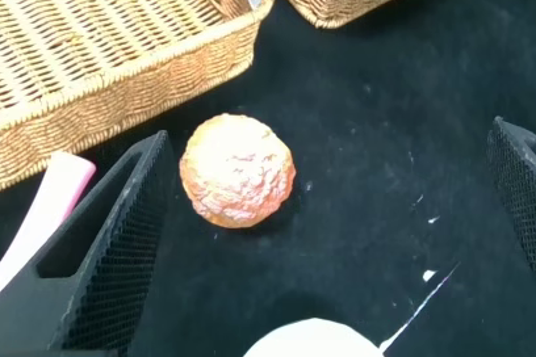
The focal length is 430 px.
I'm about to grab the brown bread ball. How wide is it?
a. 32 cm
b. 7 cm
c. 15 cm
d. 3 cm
b.
